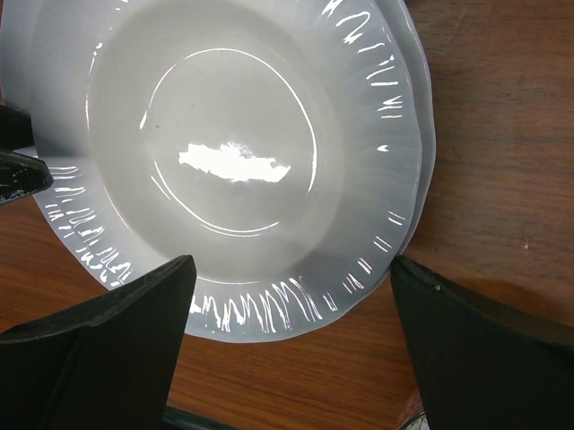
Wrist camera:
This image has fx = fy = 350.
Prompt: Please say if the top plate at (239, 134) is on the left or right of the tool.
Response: Left, as far as I can tell.

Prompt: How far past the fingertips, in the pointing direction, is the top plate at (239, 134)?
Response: 0.060 metres ahead.

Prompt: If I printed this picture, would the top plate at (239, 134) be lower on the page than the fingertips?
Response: No.

